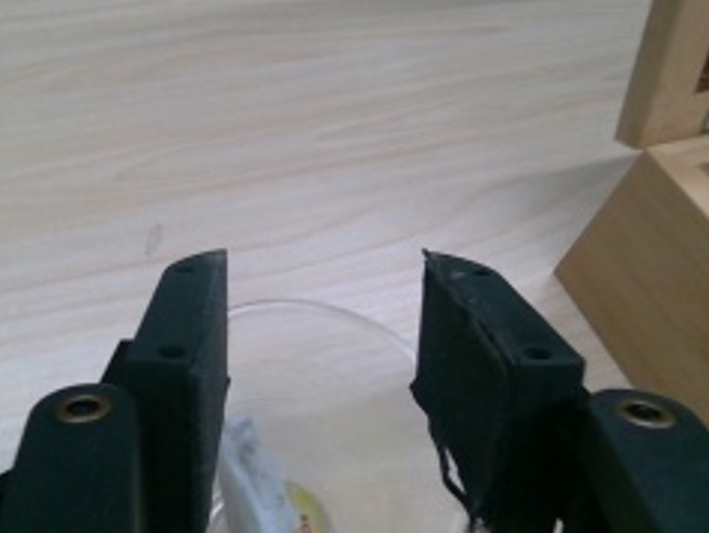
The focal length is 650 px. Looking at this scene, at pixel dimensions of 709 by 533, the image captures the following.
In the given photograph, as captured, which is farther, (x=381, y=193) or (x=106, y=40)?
(x=106, y=40)

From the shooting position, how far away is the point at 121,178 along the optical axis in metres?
0.28

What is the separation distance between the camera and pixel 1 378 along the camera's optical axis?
219 mm

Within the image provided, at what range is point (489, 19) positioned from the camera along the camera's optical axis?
40.8 centimetres

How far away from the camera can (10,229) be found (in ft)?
0.84

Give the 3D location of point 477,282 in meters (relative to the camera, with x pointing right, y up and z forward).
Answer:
(0.018, -0.002, 0.100)

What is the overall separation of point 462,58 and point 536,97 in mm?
47

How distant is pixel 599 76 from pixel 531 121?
2.61 inches

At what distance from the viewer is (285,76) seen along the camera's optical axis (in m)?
0.34

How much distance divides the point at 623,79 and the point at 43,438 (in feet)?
1.30

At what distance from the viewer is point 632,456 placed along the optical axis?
0.215 ft

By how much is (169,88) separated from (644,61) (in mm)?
214

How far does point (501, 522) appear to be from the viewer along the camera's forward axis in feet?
0.27

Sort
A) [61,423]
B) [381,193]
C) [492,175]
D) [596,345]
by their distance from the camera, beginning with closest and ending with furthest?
[61,423] → [596,345] → [381,193] → [492,175]

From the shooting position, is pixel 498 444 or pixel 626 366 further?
pixel 626 366

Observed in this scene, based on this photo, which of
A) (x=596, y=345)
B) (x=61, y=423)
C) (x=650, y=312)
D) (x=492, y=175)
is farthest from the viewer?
(x=492, y=175)

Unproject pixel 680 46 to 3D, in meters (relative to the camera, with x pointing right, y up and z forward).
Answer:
(0.103, 0.070, 0.223)

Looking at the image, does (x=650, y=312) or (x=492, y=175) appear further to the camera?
(x=492, y=175)

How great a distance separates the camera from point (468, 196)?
1.031ft

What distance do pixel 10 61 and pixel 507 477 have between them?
33.4cm

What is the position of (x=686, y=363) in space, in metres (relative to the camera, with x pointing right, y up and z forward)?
(0.115, -0.034, 0.242)

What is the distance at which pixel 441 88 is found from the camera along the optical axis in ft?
1.18
